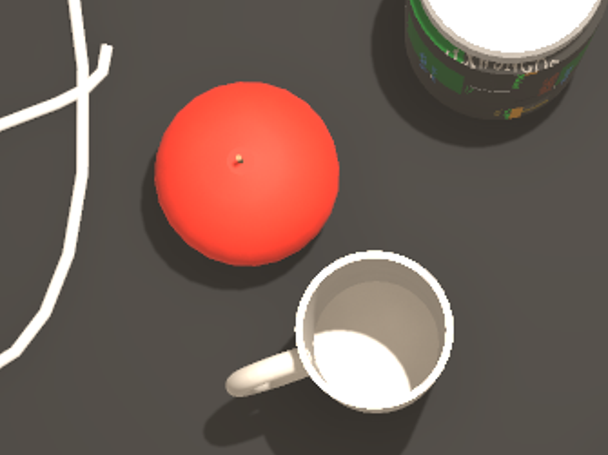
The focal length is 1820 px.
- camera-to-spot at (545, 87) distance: 81cm
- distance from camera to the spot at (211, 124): 81cm
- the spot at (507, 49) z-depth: 74cm
